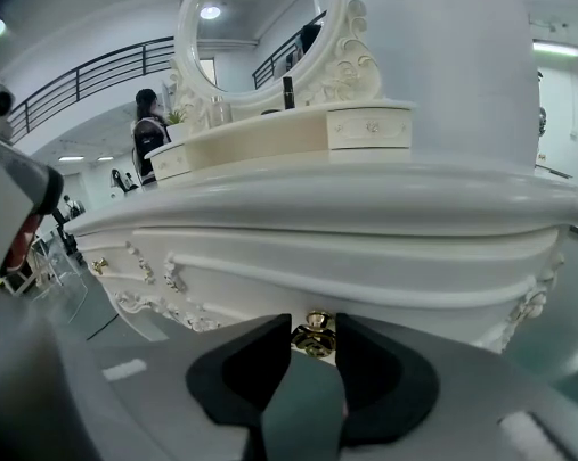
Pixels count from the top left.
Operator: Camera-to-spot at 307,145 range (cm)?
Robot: About 37.3 cm
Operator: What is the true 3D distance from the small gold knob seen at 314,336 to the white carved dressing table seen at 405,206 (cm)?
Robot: About 8.9 cm
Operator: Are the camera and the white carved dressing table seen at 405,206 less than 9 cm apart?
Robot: Yes
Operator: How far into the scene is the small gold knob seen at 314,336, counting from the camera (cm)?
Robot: About 9.5 cm
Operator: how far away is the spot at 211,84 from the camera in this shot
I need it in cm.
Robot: About 43.0 cm
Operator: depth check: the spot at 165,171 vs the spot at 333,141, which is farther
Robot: The spot at 165,171
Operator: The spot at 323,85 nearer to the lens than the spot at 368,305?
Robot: No
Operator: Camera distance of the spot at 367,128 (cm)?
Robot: About 27.3 cm
